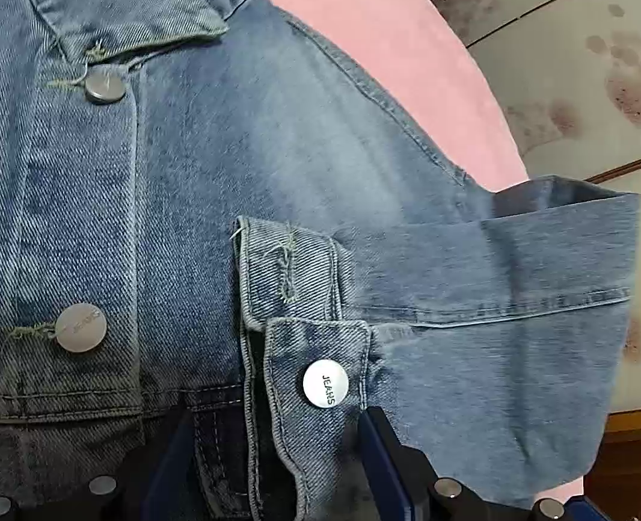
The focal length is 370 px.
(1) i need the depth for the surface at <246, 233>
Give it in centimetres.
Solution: 13.4
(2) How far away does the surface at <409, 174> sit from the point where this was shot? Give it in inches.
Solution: 9.0
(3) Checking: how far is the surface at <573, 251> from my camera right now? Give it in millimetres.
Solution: 196
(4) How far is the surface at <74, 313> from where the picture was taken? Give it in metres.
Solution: 0.090
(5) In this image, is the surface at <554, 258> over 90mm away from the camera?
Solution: Yes.
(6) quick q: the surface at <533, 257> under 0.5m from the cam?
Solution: Yes.
